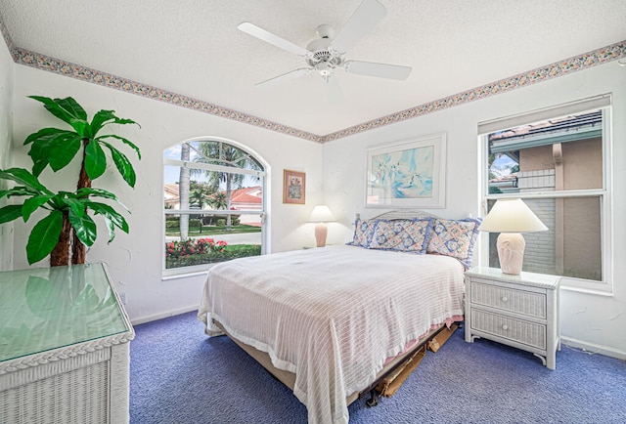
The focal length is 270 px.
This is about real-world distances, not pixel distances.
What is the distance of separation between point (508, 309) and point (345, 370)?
162cm

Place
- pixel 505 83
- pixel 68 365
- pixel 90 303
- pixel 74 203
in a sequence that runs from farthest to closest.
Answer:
pixel 505 83 → pixel 74 203 → pixel 90 303 → pixel 68 365

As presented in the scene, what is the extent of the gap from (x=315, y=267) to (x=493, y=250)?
2.04 metres

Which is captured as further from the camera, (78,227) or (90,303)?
(78,227)

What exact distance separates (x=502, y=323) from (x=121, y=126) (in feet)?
12.9

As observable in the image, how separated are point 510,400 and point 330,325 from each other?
1.30m

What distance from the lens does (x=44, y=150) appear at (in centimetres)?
202

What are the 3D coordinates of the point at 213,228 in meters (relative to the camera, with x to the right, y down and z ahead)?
(-1.30, 0.21, 3.49)

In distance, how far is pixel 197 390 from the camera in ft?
5.64

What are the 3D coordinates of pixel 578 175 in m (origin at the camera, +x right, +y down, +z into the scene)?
(2.38, -0.33, 2.38)

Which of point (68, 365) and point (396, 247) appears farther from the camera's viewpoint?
point (396, 247)

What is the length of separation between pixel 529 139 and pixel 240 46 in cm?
286

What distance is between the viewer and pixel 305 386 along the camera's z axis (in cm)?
135

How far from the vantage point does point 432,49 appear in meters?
2.15

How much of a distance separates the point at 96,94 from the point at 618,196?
465cm

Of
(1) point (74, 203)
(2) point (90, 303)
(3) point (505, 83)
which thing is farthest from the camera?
(3) point (505, 83)

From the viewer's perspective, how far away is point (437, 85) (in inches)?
109

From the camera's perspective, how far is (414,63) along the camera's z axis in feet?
7.74

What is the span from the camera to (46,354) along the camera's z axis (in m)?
0.59

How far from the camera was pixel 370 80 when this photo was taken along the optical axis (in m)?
2.66

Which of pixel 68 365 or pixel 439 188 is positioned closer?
pixel 68 365

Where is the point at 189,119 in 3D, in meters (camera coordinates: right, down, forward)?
(-1.45, -1.09, 3.12)

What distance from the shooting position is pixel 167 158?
3.10 m
